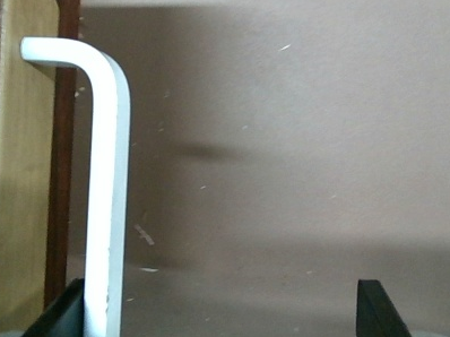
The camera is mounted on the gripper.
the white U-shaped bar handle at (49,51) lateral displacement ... 2.2 inches left
